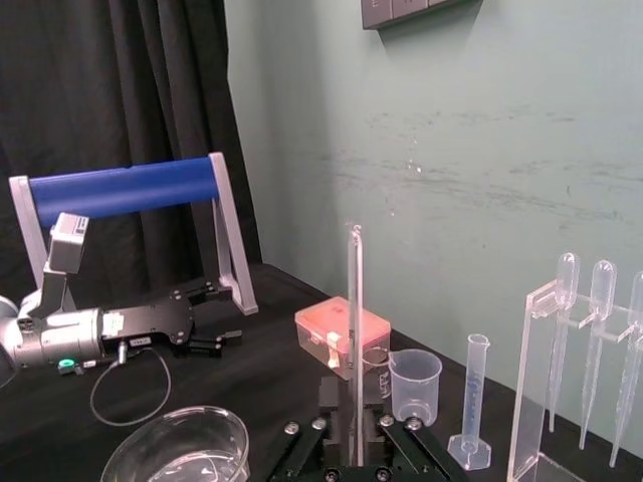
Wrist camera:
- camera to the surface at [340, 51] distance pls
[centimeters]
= 94.8
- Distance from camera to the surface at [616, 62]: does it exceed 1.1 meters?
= no
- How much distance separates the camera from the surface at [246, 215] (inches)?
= 41.6
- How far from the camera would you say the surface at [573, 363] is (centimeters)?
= 63.2
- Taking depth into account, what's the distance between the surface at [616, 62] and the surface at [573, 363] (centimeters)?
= 44.6
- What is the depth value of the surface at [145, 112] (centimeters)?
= 105.1
